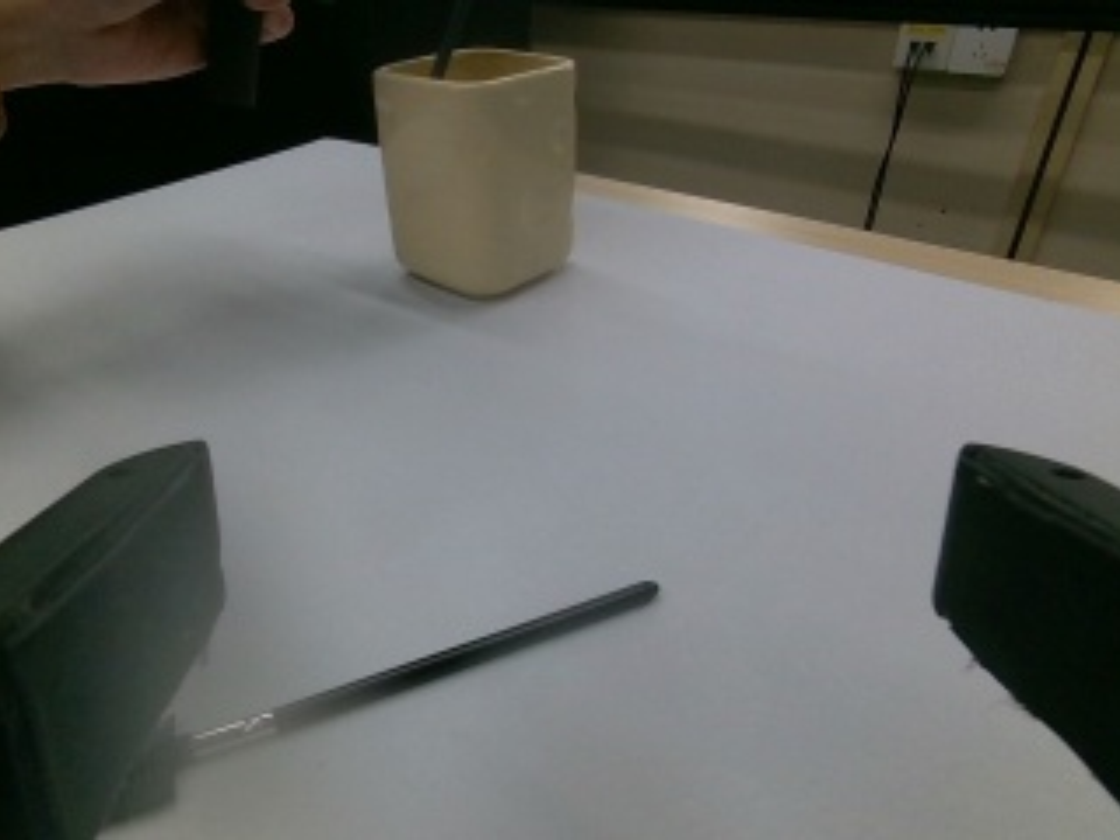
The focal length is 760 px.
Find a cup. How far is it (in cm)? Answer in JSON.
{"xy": [477, 127], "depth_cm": 34.7}
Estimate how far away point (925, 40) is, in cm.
122.7
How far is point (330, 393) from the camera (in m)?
0.333
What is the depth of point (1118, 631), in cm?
6.9
